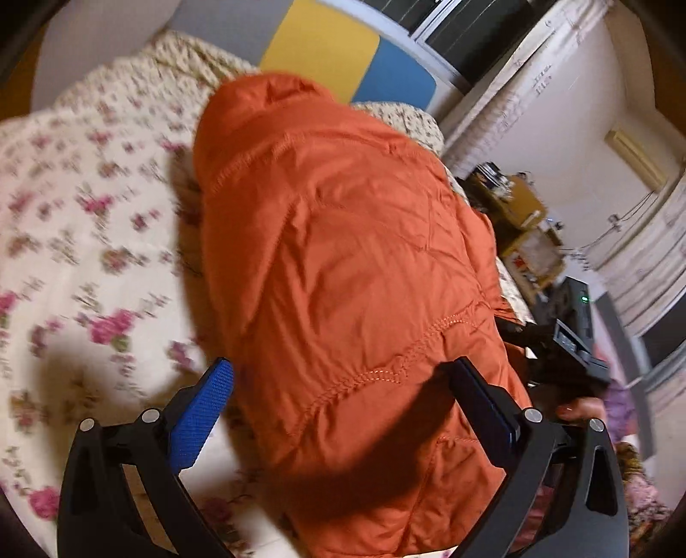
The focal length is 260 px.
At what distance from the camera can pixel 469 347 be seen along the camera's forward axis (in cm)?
11.7

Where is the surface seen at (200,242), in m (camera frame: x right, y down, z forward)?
(-0.114, -0.036, 0.189)

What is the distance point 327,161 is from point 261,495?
190 mm

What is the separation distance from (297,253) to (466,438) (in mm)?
112

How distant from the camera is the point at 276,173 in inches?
5.15

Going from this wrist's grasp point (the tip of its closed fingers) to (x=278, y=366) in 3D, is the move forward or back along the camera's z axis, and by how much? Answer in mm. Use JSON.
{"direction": "back", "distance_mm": 26}

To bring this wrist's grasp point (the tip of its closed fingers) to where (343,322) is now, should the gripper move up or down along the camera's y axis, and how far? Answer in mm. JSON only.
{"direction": "up", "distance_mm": 21}

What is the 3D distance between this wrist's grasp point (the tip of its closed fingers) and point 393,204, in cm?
8.2

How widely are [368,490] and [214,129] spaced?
0.249 meters

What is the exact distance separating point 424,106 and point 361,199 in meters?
1.240

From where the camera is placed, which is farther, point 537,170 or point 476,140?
point 537,170

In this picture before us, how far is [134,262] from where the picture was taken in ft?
0.477

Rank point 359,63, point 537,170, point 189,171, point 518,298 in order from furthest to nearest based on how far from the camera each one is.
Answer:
point 537,170, point 359,63, point 518,298, point 189,171

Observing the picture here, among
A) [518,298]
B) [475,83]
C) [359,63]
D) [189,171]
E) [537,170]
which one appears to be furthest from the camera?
[537,170]

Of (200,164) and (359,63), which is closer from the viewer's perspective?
(200,164)

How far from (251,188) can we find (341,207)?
0.052 m

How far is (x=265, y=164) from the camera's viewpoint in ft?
0.442

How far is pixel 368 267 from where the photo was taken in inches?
4.48

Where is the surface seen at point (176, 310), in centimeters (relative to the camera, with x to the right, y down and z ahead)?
(-10.8, 1.5, 14.8)

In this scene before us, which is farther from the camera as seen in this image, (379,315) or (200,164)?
(200,164)

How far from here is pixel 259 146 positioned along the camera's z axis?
13.8 cm

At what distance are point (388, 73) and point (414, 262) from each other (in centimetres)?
112.3

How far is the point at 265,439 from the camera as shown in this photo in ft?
0.337

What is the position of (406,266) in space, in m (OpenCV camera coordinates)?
(0.029, -0.010, 0.118)

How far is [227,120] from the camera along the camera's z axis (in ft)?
0.524

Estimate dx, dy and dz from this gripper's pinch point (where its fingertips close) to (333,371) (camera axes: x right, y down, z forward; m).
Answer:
(-0.004, -0.002, -0.029)

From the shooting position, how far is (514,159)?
163.4 cm
